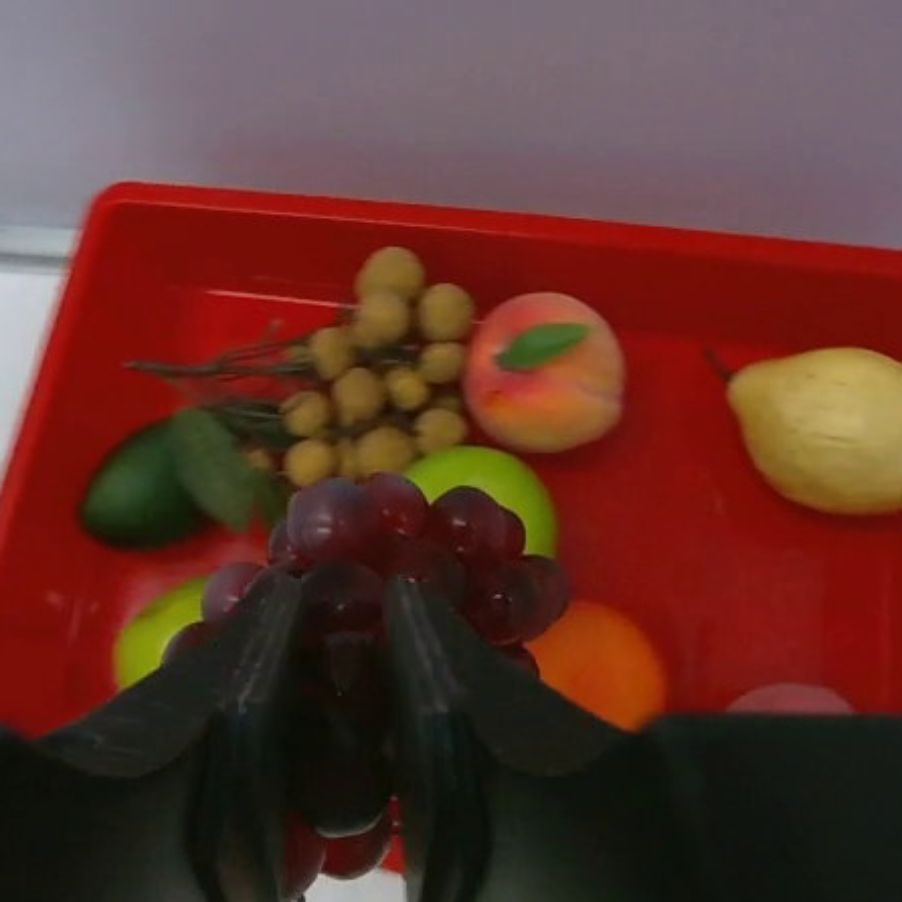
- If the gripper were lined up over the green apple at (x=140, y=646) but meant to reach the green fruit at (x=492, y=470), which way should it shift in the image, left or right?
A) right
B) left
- A
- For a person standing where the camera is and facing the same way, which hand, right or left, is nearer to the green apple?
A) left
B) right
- A
